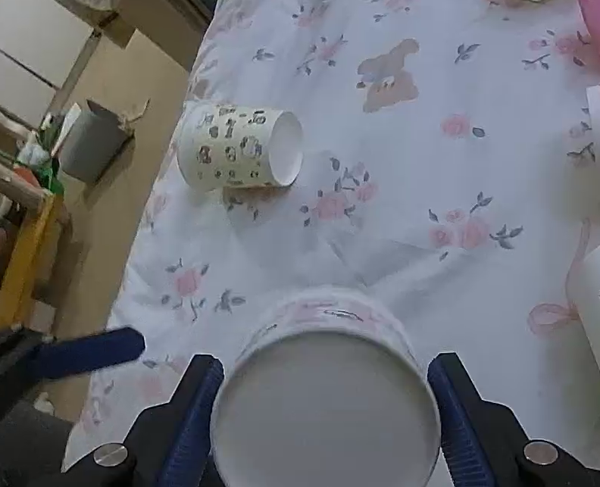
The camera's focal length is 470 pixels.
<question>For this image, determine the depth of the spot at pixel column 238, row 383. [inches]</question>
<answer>3.9 inches.</answer>
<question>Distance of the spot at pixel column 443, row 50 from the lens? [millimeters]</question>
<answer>306 millimeters.</answer>
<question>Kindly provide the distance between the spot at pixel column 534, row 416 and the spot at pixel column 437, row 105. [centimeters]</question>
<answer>20.2 centimeters.</answer>
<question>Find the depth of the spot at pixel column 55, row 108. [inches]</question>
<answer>88.4 inches.</answer>
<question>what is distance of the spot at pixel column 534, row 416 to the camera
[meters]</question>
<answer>0.189 meters.</answer>
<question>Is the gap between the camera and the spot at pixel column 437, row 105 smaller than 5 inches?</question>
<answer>No.</answer>
